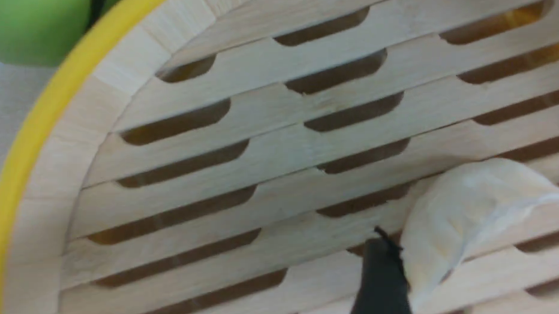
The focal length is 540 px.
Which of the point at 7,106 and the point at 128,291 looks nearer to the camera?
the point at 128,291

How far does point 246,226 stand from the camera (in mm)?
153

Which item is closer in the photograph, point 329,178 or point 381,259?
point 381,259

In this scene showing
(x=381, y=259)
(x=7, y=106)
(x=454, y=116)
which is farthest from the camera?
(x=7, y=106)

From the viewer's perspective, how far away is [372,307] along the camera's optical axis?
0.278ft

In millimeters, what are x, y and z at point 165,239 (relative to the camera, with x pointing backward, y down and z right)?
(-154, 23, -32)

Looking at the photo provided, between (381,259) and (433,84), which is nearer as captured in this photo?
(381,259)

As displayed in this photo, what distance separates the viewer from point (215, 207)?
0.504 feet

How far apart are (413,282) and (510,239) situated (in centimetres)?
3.1

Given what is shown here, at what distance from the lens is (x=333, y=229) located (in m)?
0.15

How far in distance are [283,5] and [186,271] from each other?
0.08 metres

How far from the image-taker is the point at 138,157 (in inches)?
6.06

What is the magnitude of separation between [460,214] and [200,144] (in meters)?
0.07

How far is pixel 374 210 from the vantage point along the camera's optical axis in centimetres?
15.2

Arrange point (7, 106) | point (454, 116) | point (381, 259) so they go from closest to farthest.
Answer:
1. point (381, 259)
2. point (454, 116)
3. point (7, 106)

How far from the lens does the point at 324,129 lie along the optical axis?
0.15m

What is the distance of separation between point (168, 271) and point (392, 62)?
8.6cm

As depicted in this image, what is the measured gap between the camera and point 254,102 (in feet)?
0.50

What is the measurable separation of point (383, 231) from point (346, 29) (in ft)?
0.19

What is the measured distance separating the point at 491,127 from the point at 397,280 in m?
0.07

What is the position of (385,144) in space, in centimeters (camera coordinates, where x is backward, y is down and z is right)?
(-15.1, -0.4, 3.0)

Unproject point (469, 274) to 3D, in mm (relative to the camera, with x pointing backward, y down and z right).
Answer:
(-147, 32, 52)

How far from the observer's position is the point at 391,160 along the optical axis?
15.1cm
